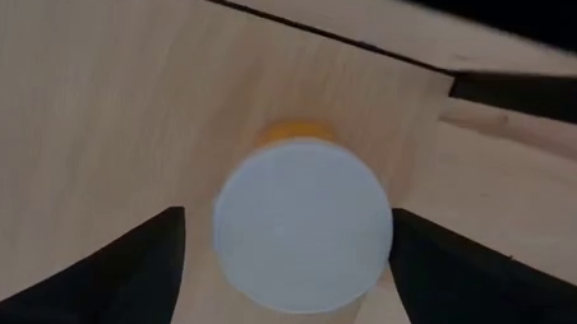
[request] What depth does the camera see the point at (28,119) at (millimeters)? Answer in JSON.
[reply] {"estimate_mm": 166}
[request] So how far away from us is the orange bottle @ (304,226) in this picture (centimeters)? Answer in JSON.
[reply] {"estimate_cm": 10.4}
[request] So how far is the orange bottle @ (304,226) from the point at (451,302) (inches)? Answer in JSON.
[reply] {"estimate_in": 1.5}
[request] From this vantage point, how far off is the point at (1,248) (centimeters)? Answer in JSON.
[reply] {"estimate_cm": 18.0}
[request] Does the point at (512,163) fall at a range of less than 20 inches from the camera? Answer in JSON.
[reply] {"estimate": true}
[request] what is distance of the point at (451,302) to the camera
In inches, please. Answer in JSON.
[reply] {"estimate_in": 3.2}
